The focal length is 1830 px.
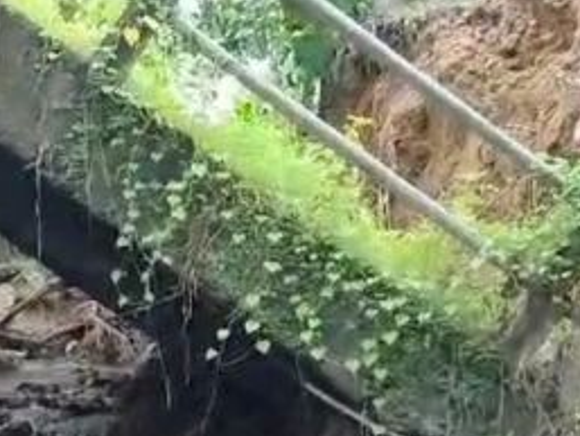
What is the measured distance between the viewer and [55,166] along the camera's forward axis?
17.7ft

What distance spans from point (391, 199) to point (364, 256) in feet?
1.26

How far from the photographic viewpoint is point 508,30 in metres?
6.71

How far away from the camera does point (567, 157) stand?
235 inches

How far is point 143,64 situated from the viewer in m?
5.33

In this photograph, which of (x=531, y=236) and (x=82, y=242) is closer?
(x=531, y=236)

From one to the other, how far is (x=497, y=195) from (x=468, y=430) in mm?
1131

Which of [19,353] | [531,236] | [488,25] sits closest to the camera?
[531,236]

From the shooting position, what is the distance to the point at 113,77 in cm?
527

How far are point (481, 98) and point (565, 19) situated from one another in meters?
0.42

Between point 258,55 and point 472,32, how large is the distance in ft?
4.11

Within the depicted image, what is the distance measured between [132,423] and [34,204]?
4.59ft

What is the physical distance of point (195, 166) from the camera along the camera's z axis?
5.28 m

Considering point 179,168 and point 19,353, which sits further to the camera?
point 19,353

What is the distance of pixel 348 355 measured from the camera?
5251 mm

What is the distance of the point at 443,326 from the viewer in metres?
5.16

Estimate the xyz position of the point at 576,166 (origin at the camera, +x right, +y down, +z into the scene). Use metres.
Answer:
(0.73, -0.13, 4.67)

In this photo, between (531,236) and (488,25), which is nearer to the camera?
(531,236)

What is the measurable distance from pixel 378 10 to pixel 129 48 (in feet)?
7.74

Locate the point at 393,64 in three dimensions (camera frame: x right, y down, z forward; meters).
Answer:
(0.27, -0.40, 4.82)

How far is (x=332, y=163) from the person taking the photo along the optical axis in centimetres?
539

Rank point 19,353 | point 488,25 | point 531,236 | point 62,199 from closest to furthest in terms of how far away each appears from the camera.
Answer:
point 531,236 → point 62,199 → point 488,25 → point 19,353

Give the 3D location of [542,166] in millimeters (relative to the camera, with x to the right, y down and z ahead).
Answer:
(635, -131, 4586)
